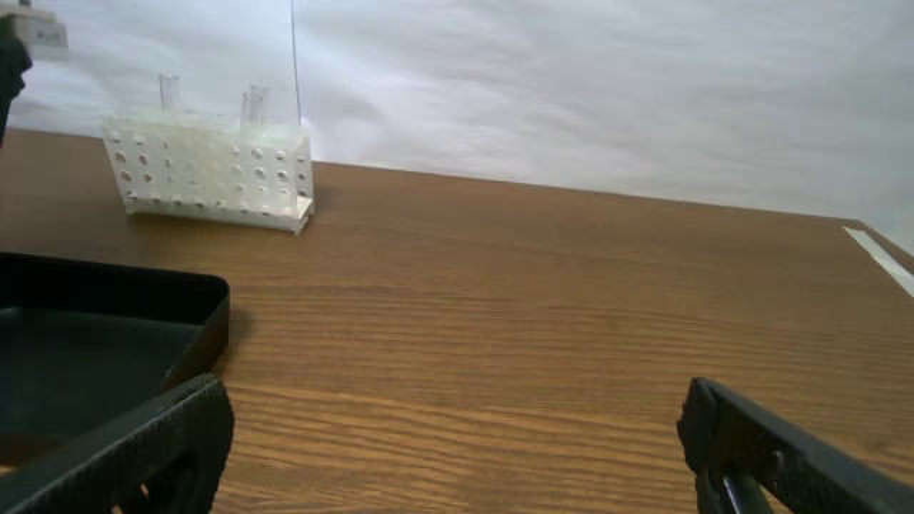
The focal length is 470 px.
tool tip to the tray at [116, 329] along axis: 195 mm
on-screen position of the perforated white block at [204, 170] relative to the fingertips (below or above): above
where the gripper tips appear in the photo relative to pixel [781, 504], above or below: above
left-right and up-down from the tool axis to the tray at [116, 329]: left 249 mm; down 129 mm
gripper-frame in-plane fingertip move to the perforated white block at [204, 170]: left 247 mm; down 61 mm
